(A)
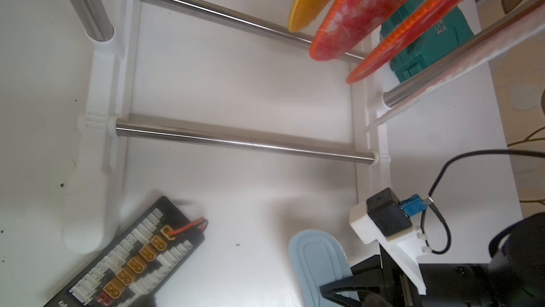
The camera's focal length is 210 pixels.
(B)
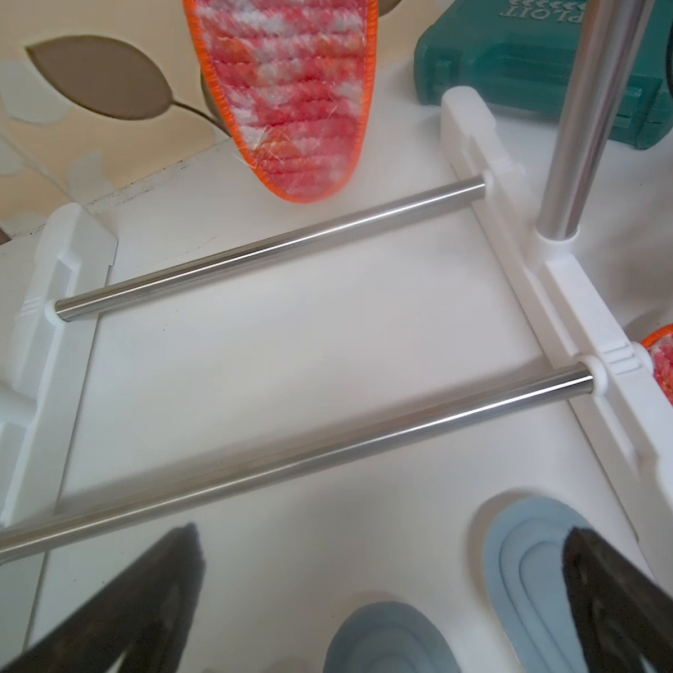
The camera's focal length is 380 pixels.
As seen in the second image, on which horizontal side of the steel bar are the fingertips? right
